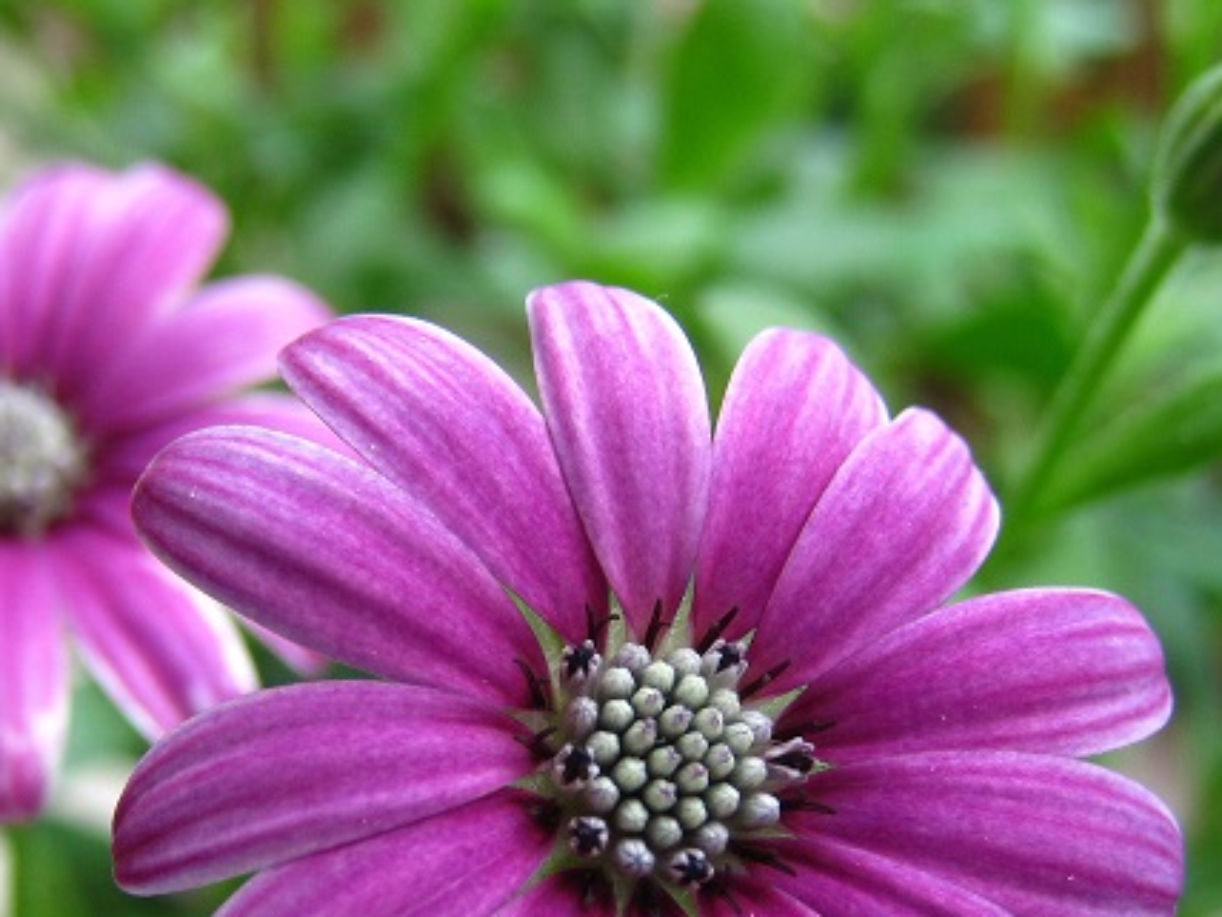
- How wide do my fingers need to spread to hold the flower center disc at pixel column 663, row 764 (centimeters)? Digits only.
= 1.5
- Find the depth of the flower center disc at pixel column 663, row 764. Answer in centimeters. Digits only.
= 16.8
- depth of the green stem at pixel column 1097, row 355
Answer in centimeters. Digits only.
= 18.3
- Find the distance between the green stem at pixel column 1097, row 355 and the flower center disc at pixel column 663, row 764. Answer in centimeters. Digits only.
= 4.0
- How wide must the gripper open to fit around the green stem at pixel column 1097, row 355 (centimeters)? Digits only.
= 0.2
